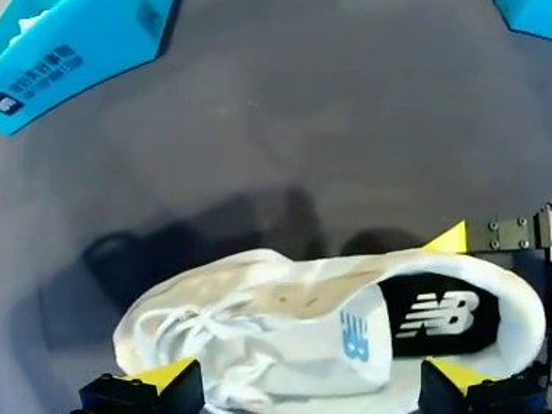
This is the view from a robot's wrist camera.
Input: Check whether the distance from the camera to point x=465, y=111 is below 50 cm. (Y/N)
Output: Y
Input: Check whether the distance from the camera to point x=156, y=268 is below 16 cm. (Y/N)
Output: N
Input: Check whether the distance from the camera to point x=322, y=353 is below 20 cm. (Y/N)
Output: Y
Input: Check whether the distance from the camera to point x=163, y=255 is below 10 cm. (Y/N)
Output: N
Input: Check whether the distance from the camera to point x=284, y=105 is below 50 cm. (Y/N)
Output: Y
